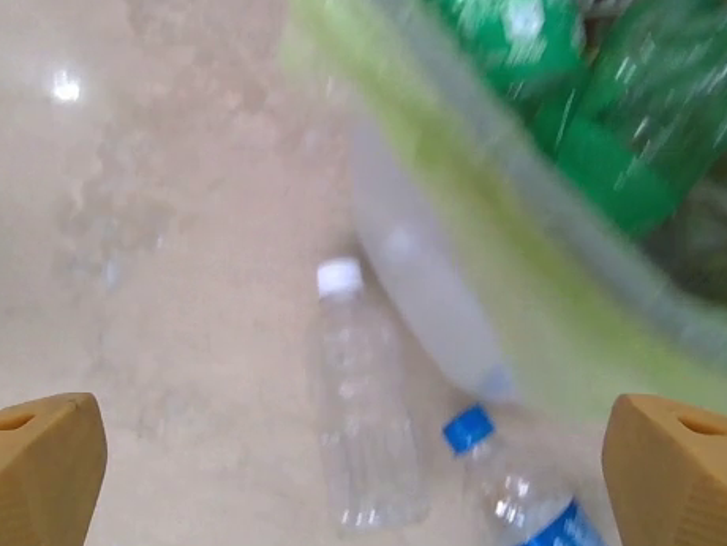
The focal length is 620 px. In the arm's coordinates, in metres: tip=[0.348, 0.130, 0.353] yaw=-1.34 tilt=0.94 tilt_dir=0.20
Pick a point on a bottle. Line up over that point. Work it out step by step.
Bottle: at (376, 486)
Going straight down, the gripper lands at: (333, 491)
Gap right in the image ≈ 0.027 m
Gap up in the image ≈ 0.003 m
Image right, in the arm's axes = (cos(yaw), sin(yaw)) = (cos(-1.34), sin(-1.34)) = (0.229, -0.973)
Image up, in the arm's axes = (-sin(yaw), cos(yaw)) = (0.973, 0.229)
Move = gap right × image right + gap up × image up = 0.027 × (0.229, -0.973) + 0.003 × (0.973, 0.229) = (0.009, -0.026) m
Goal = tip + move = (0.348, 0.130) + (0.009, -0.026) = (0.357, 0.104) m
Length of the move = √(0.009² + (-0.026)²) = 0.028 m
Already lined up (within 0.02 m)? 0.028 ≥ 0.02, so no
